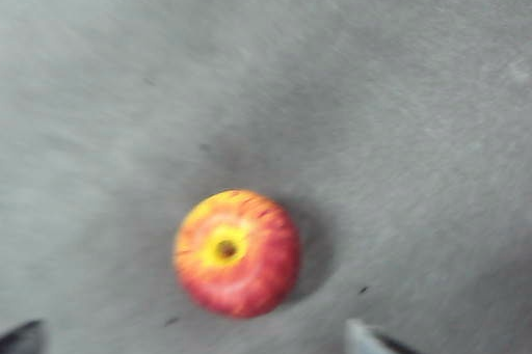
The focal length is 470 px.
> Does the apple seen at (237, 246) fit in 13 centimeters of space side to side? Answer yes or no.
yes
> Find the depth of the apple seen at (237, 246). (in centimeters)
approx. 24.2 centimeters
